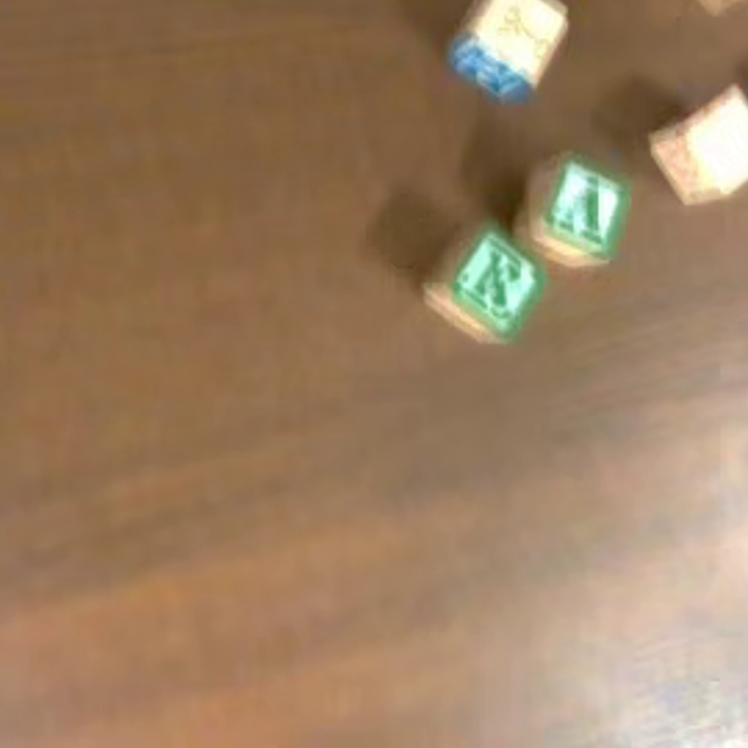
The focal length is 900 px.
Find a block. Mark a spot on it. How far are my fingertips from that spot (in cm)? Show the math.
Where the fingertips would meet: at (358, 569), depth ≈ 9.5 cm
Block: at (516, 23), depth ≈ 33.9 cm
Ahead = object depth − fingertip depth = 33.9 − 9.5 = 24.4 cm
Right of the fingertips ≈ 5.7 cm
Down from the fingertips ≈ -12.0 cm
Distance = √(ahead² + right² + down²) = √(24.4² + 5.7² + (-12.0)²) = 27.8 cm
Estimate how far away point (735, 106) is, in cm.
35.7
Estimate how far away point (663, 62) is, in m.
0.39
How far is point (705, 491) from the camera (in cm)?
37.5
